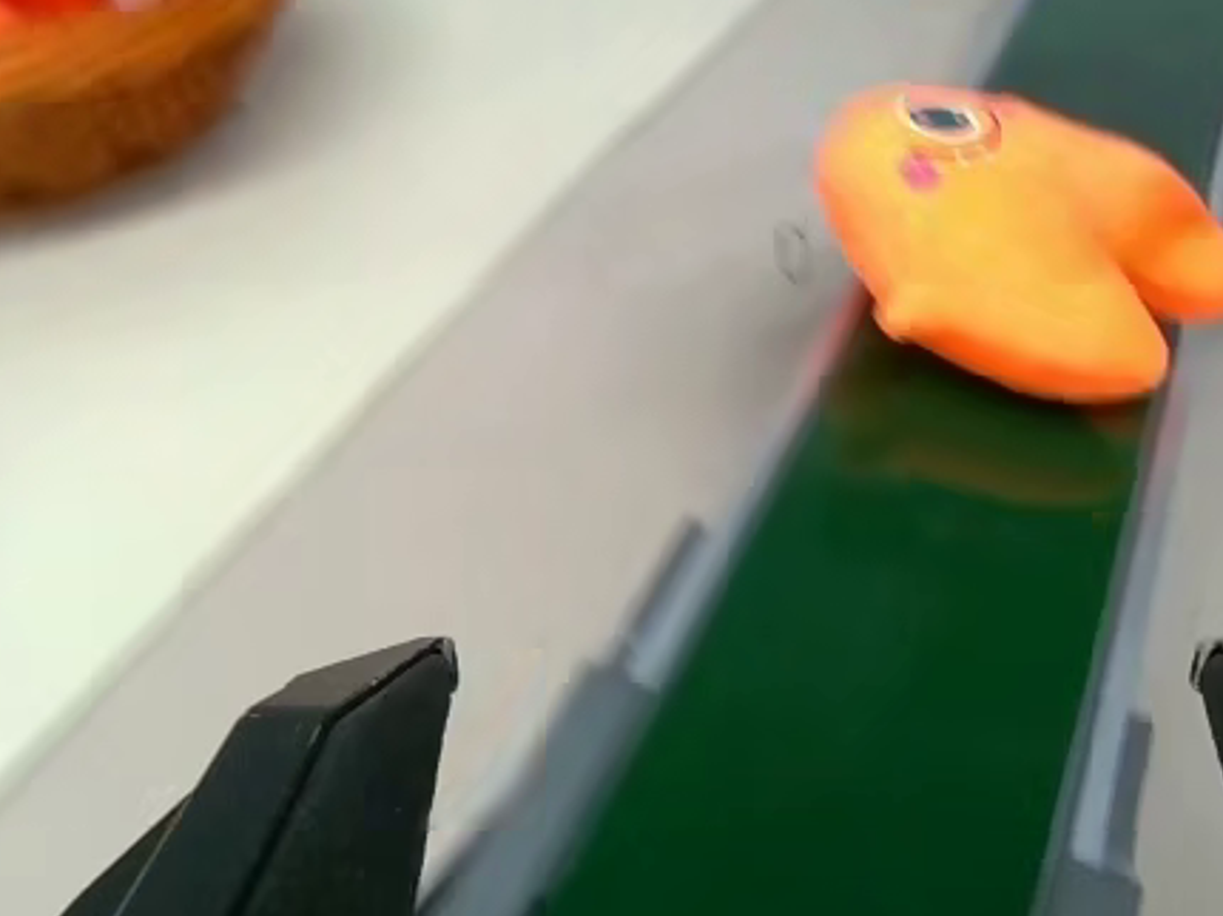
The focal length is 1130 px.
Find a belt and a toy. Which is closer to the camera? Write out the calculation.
Belt: at (874, 778), depth ≈ 19.2 cm
Toy: at (1031, 237), depth ≈ 25.6 cm
Depths: 19.2 < 25.6
Closer to the camera: belt
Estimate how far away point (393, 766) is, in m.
0.086
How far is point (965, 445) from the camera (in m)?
0.243
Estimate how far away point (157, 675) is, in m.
0.278
